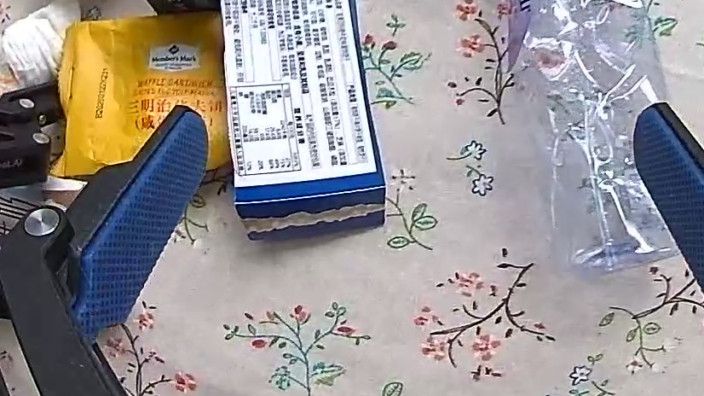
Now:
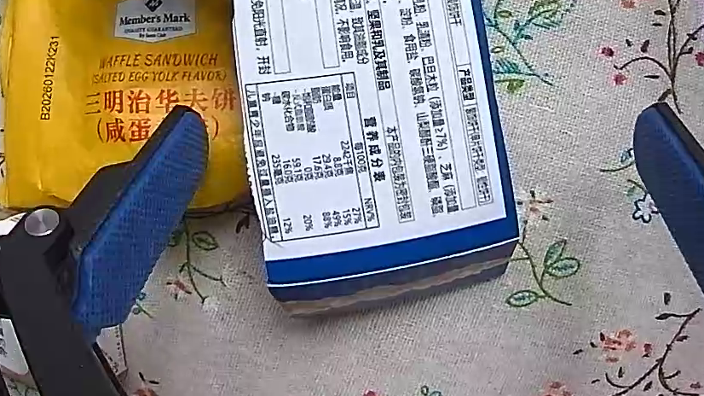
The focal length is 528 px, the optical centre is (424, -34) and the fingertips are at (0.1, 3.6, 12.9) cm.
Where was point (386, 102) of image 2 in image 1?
[306, 100]
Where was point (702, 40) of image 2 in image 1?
[521, 78]
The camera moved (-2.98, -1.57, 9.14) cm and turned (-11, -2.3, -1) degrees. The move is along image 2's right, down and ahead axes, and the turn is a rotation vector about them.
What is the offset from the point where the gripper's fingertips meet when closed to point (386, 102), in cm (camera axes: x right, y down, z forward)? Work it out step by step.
Same point in image 1: (306, 100)
Lens distortion: small
Without the rotation = (306, 100) rotated by (11, 2.3, 1) degrees = (330, -7)
Disparity in y = -7 - 102 = -109 px
Pixels from centre = -7 - (-34) = 27 px
Depth = (focal length * move down - pixels from centre * move ahead) / disparity = (528 * (-1.57) - 27 * 9.14) / (-109) = (-828.96 - 246.78) / (-109) = -1075.74 / (-109) = 9.9 cm
Right of the camera = (x - centre x) * depth / focal length = (386 - 424) * 9.9 / 528 = -0.7 cm
Down from the camera = (y - centre y) * depth / focal length = (102 - (-34)) * 9.9 / 528 = 2.6 cm
Offset = (right, down, depth) - fingertips = (-0.7, 2.6, 9.9) - (0.1, 3.6, 12.9) = (-0.8, -1.0, -3.0) cm
Between the fingers? maybe
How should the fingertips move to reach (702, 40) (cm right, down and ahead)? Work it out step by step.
Same point in image 1: (521, 78)
Lens distortion: too large to triangulate
Estimated depth ~ 13.8 cm
Right of the camera ~ 8.2 cm
Down from the camera ~ 2.2 cm
Offset = (right, down, depth) - fingertips = (8.2, 2.2, 13.8) - (0.1, 3.6, 12.9) = (8.1, -1.4, 0.9) cm
Between the fingers? no
